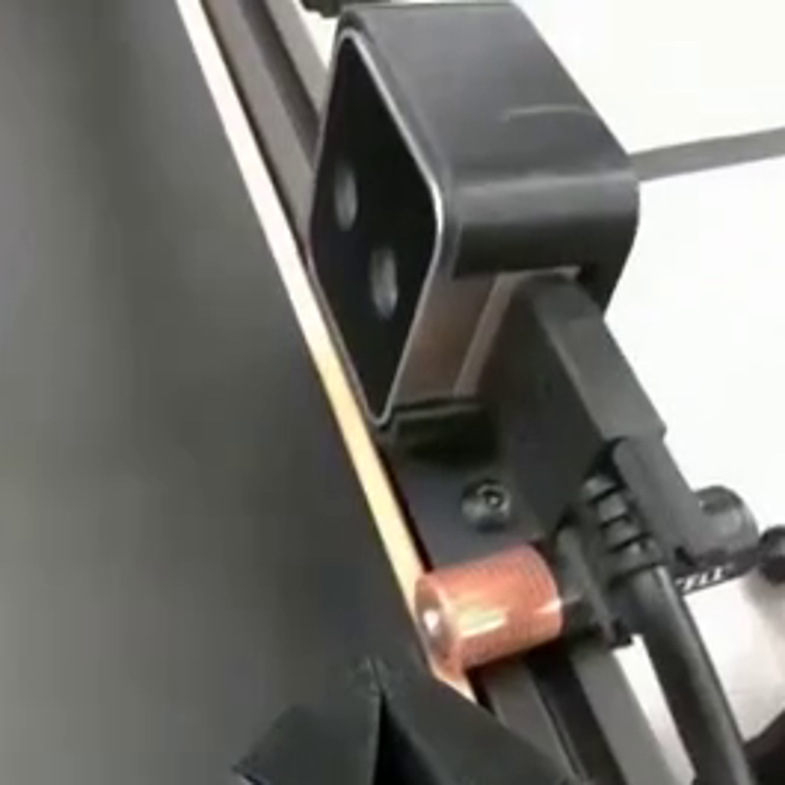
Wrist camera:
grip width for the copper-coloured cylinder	1.4cm
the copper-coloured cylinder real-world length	2.0cm
